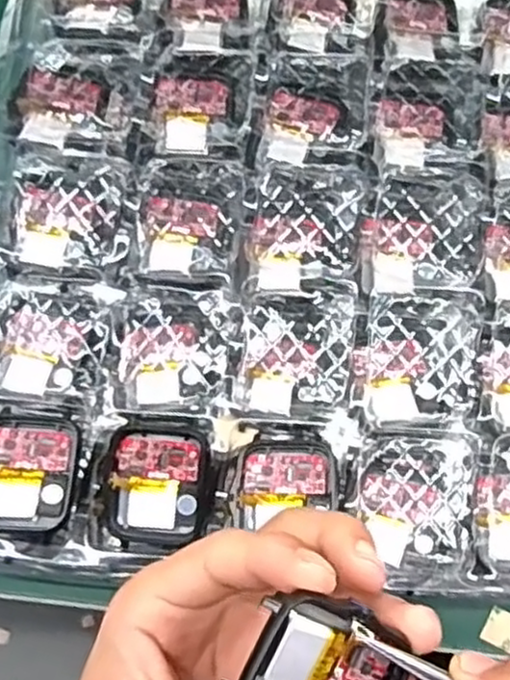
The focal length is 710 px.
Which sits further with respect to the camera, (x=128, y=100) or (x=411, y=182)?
(x=128, y=100)

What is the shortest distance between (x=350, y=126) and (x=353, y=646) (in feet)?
0.701

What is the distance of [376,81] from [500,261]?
0.314ft

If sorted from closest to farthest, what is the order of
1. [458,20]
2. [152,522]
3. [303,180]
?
[152,522]
[303,180]
[458,20]

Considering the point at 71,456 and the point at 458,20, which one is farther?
the point at 458,20

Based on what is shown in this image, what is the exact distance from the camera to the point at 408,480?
26.5cm

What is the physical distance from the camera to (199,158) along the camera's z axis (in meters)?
0.319

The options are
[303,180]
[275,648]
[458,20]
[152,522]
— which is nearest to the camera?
[275,648]

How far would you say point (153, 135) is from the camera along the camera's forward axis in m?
0.323

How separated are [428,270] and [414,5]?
13.3cm

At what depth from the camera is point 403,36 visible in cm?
33.1

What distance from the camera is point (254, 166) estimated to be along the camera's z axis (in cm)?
30.5

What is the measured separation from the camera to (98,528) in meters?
0.278

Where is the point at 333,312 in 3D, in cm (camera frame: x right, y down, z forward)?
(3.2, -1.0, 28.4)

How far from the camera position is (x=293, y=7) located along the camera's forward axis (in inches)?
13.06

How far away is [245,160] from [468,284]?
10.6cm

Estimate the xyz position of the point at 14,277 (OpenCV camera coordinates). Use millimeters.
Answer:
(-96, -24, 310)

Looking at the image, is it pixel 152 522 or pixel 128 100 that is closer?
pixel 152 522

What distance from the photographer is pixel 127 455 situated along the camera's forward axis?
274 mm

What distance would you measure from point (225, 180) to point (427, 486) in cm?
15.1

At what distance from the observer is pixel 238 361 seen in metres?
0.286

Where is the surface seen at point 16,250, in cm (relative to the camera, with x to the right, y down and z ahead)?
(-9.6, -3.6, 31.6)

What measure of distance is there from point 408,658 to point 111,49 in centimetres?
28.2
